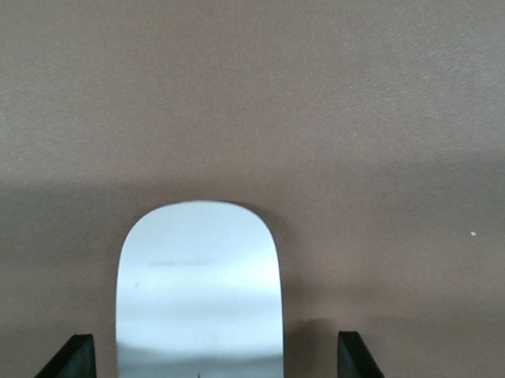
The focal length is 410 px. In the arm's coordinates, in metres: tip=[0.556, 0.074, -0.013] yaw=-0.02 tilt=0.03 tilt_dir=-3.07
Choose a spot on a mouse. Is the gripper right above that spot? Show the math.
Mouse: pixel (201, 319)
Going straight down, the gripper lands at: (218, 340)
Error right in the picture: about -0.002 m
Error up in the picture: about 0.019 m
Picture right, in the arm's axes = (cos(yaw), sin(yaw)) = (cos(-0.02), sin(-0.02)) = (1.000, -0.020)
Picture up, in the arm's axes = (-sin(yaw), cos(yaw)) = (0.020, 1.000)
Move = error right * picture right + error up * picture up = -0.002 * (1.000, -0.020) + 0.019 * (0.020, 1.000) = (-0.002, 0.019) m
Goal = tip + move = (0.556, 0.074) + (-0.002, 0.019) = (0.554, 0.093) m
Length of the move = sqrt((-0.002)^2 + 0.019^2) = 0.019 m
Lined up (within 0.02 m)? 0.019 < 0.02, so yes
